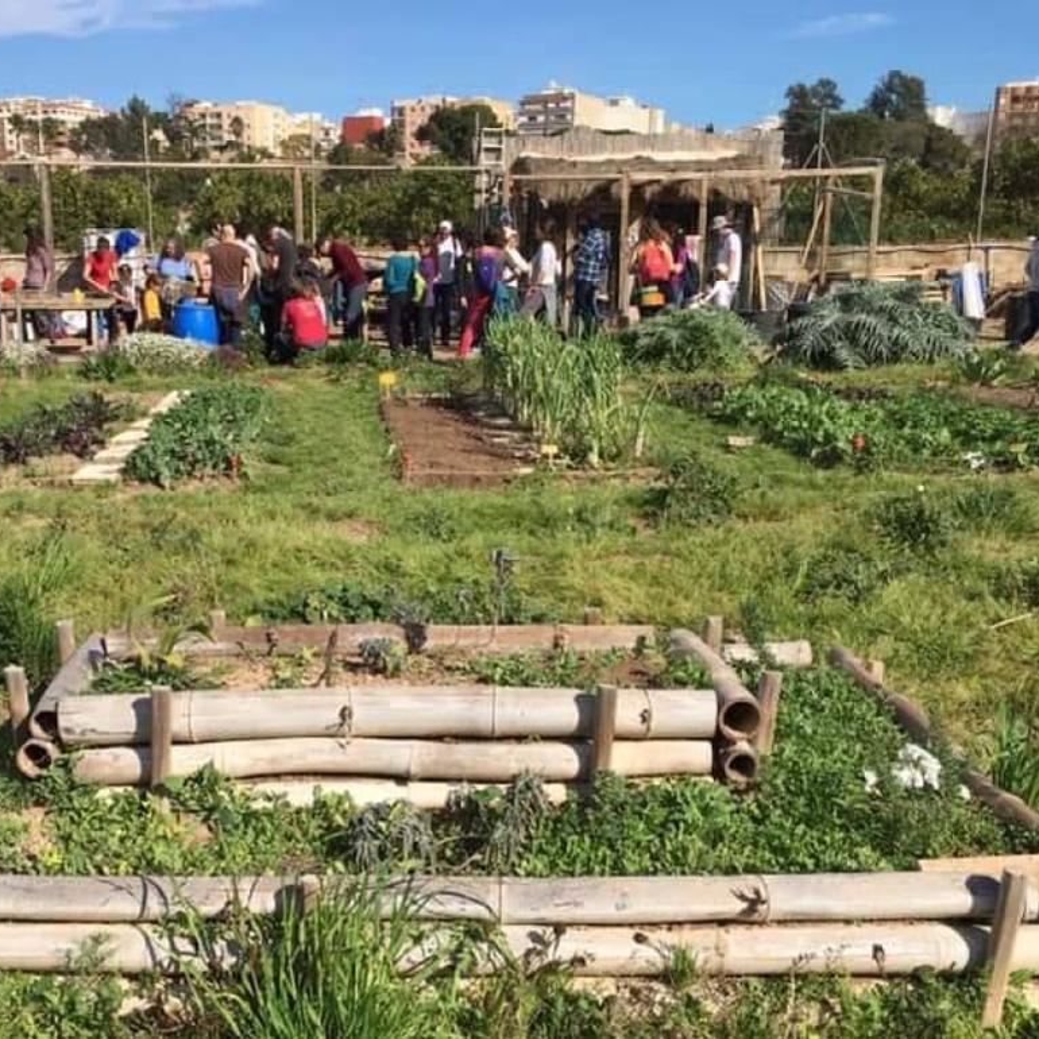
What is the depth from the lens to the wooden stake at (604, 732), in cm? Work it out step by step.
Edges: (607, 685), (600, 775)
Real size parallel to the image plane: about 29.4 cm
Size in the image = sqrt((607 - 600)^2 + (775 - 685)^2) = 90 px
Focal length: about 1220 px
Distance from the camera = focal length * real size / size in the image = 1220 * 29.4 / 90 = 398.5 cm
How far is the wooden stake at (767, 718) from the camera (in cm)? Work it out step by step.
Edges: (772, 669), (759, 756)
Real size parallel to the image plane: about 30.1 cm
Size in the image = sqrt((772 - 759)^2 + (756 - 669)^2) = 88 px
Distance from the camera = focal length * real size / size in the image = 1220 * 30.1 / 88 = 417.3 cm
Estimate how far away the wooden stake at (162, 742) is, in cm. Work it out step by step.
Edges: (162, 686), (160, 785)
Real size parallel to the image plane: about 32.1 cm
Size in the image = sqrt((162 - 160)^2 + (785 - 686)^2) = 99 px
Distance from the camera = focal length * real size / size in the image = 1220 * 32.1 / 99 = 395.6 cm
